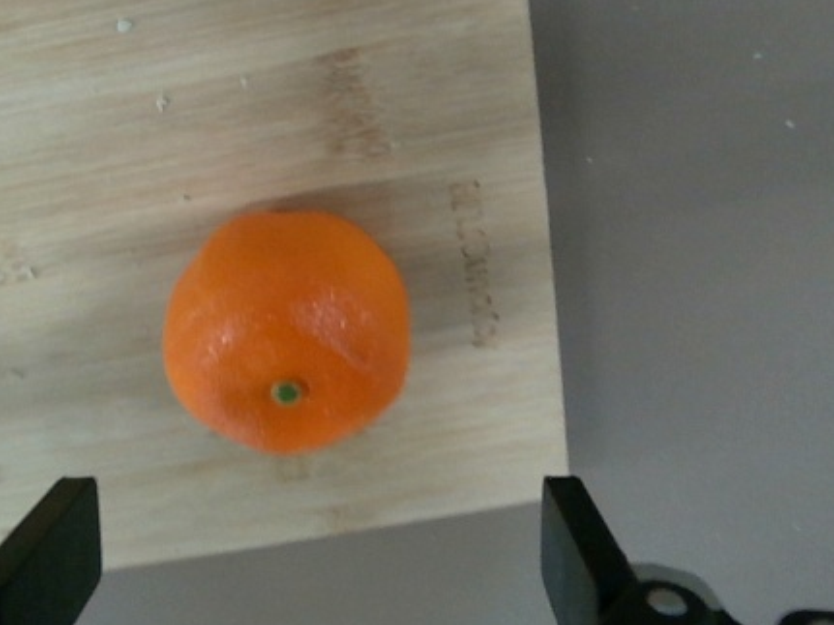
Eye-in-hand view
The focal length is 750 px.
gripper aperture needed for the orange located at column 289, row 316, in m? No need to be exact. 0.07 m.
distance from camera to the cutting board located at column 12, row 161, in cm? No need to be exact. 23 cm.
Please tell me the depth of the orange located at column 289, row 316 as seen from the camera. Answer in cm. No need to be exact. 20 cm.
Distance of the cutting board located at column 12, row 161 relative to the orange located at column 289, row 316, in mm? 104 mm.
